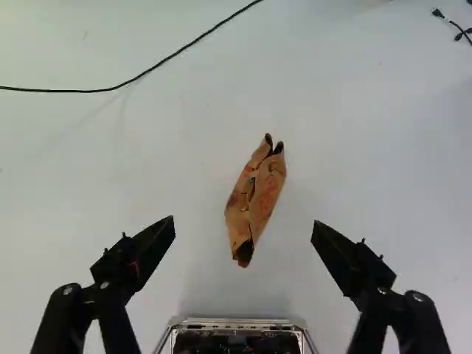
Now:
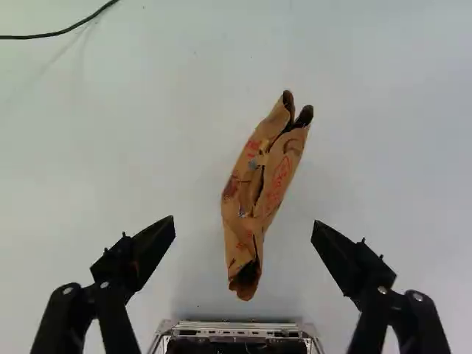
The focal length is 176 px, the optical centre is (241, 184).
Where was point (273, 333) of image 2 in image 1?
[269, 327]
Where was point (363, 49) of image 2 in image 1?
[328, 101]
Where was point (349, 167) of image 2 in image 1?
[324, 185]
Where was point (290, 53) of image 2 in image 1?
[276, 105]
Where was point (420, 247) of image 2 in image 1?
[391, 252]
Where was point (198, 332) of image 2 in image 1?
[203, 326]
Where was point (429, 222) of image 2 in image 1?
[396, 230]
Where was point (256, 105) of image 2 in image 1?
[252, 140]
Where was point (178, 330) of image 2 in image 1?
[186, 325]
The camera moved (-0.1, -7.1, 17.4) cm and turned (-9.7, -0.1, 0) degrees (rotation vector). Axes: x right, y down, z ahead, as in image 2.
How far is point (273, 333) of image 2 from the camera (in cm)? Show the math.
In image 1: (269, 327)
Lens distortion: small
Without the rotation = (269, 327) rotated by (9.7, 0.1, 0) degrees = (266, 283)
Parallax in y = 283 - 333 = -50 px
Pixels from centre = 283 - 184 = 99 px
Depth = (focal length * move down - pixels from centre * move ahead) / parallax = (176 * (-7.1) - 99 * 17.4) / (-50) = (-1249.6 - 1722.6) / (-50) = -2972.2 / (-50) = 59.4 cm
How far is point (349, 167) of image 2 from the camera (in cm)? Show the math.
In image 1: (324, 185)
Lens distortion: small
Without the rotation = (324, 185) rotated by (9.7, 0.1, 0) degrees = (326, 155)
Parallax in x = 326 - 349 = -23 px
Pixels from centre = 326 - 241 = 85 px
Depth = (focal length * move right - pixels from centre * move ahead) / parallax = (176 * (-0.1) - 85 * 17.4) / (-23) = (-17.6 - 1479) / (-23) = -1496.6 / (-23) = 65.1 cm
